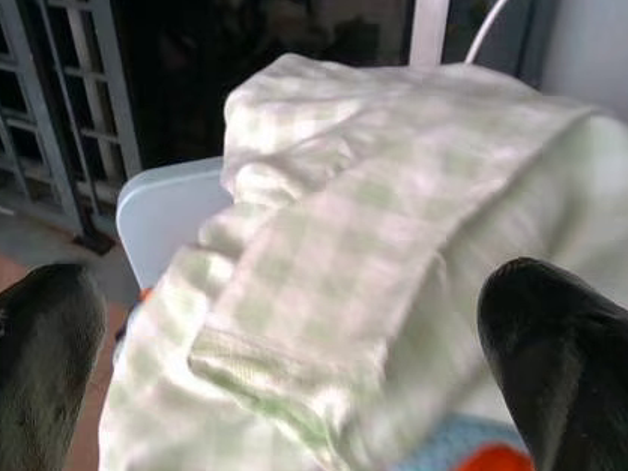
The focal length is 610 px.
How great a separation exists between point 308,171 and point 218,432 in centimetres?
12.2

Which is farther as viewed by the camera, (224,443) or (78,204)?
(78,204)

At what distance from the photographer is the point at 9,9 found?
1028mm

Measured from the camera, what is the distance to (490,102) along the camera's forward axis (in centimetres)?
27.0

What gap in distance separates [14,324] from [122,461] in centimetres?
20.1

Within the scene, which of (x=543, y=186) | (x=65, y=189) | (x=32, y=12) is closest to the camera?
(x=543, y=186)

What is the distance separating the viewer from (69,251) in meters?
1.270

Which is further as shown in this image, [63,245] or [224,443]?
[63,245]

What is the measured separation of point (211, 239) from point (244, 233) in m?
0.017

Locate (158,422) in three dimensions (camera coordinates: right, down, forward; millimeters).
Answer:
(-66, 80, 253)

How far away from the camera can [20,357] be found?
0.222 ft

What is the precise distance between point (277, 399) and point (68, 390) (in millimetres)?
156

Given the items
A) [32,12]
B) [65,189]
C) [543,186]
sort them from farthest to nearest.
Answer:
[65,189]
[32,12]
[543,186]

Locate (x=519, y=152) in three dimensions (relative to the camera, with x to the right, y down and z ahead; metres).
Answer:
(0.074, -0.030, 0.230)

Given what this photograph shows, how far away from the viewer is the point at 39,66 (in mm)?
1085

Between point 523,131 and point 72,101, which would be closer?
point 523,131

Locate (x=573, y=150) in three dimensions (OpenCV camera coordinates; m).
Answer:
(0.094, -0.031, 0.235)

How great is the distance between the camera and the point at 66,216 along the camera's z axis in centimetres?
127.1

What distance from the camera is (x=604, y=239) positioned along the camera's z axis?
0.750ft

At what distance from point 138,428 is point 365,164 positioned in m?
0.148

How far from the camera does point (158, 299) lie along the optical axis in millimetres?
278

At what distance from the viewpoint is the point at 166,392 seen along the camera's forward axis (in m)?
0.256

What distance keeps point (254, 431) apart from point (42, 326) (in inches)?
7.45
